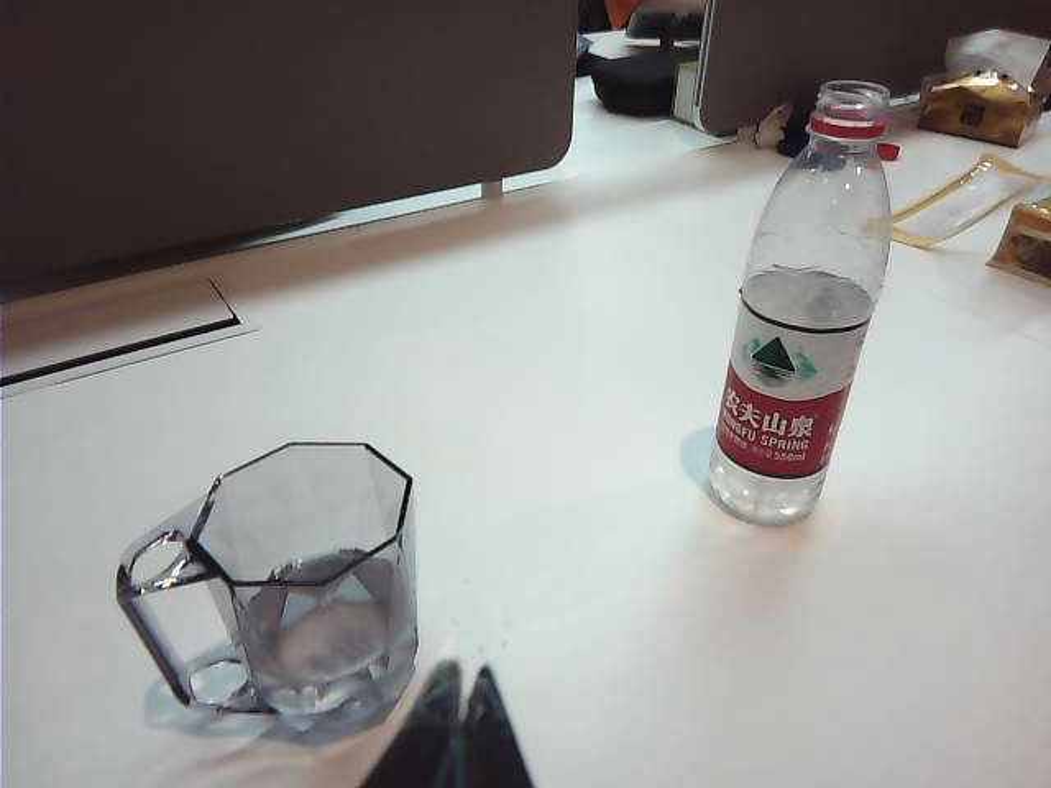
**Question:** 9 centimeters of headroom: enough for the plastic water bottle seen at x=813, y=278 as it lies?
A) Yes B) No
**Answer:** B

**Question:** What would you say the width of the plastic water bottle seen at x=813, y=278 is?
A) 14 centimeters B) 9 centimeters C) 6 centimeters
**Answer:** C

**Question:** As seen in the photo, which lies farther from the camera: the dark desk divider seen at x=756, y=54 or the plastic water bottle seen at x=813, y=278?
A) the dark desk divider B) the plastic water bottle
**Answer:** A

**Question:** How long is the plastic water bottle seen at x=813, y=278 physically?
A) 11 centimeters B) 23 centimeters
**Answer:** B

